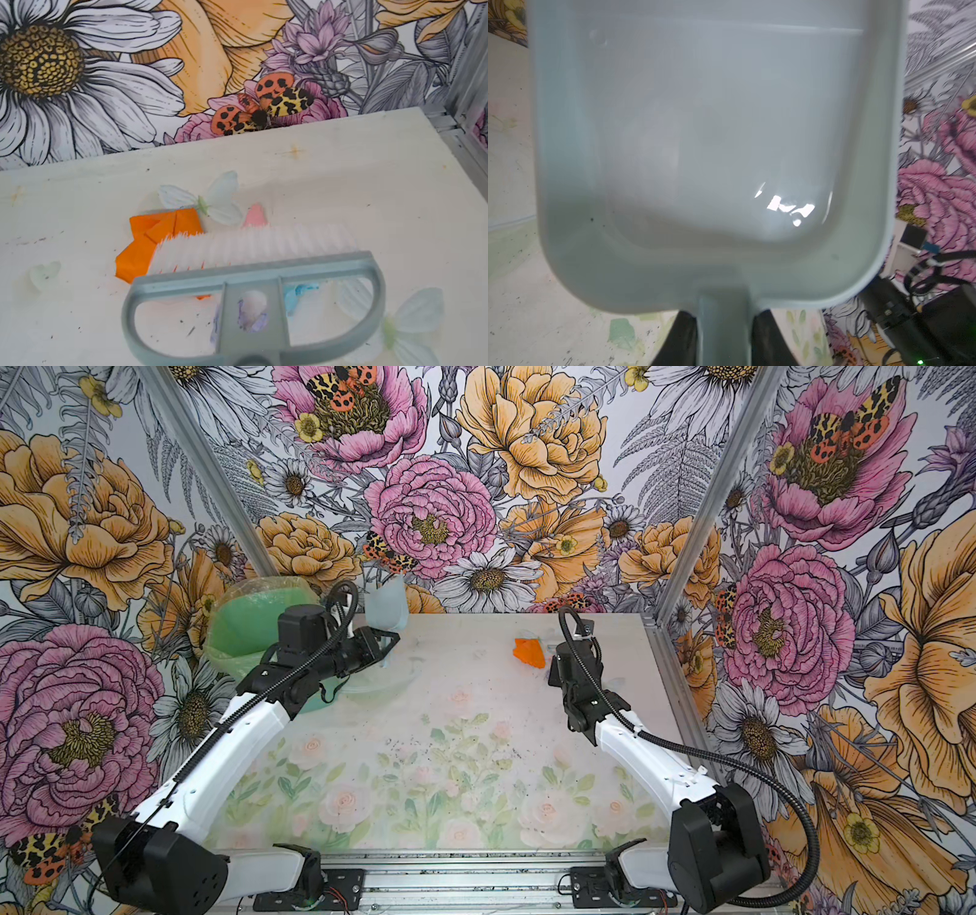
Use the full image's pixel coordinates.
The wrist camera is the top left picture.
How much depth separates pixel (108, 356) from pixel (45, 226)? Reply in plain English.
Behind pixel (108, 356), at a greater camera distance, sits pixel (45, 226), by 10.4 centimetres.

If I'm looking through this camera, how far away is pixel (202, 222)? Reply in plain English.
Along the camera's viewing axis, pixel (202, 222) is 39.3 centimetres out.

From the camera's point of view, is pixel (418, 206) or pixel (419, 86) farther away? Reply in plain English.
Between pixel (419, 86) and pixel (418, 206), the more distant from the lens is pixel (419, 86).

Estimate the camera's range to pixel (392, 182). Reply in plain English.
The estimated depth of pixel (392, 182) from the camera is 40.8 centimetres.

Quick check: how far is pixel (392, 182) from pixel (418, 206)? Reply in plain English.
The distance of pixel (392, 182) from pixel (418, 206) is about 4.2 centimetres.

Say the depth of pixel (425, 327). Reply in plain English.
Measured from the camera, pixel (425, 327) is 29.7 centimetres away.

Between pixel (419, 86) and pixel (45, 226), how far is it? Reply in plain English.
Between pixel (45, 226) and pixel (419, 86), the distance is 54.9 centimetres.

